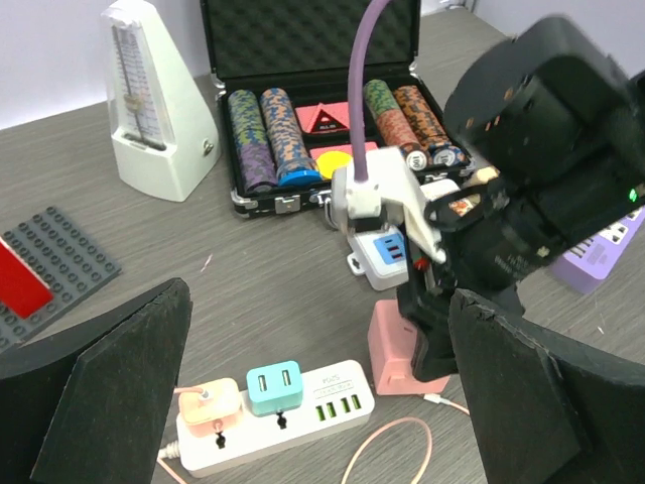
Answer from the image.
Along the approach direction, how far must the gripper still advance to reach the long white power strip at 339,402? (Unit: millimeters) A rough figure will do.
Approx. 49 millimetres.
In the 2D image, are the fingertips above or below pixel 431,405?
Above.
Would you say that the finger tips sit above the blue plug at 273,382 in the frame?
Yes.
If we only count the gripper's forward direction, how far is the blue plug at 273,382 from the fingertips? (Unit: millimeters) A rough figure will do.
Approximately 47 millimetres.
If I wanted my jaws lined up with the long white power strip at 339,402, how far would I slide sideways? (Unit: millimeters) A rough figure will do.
12 millimetres to the right.
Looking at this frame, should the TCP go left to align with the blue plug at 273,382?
yes
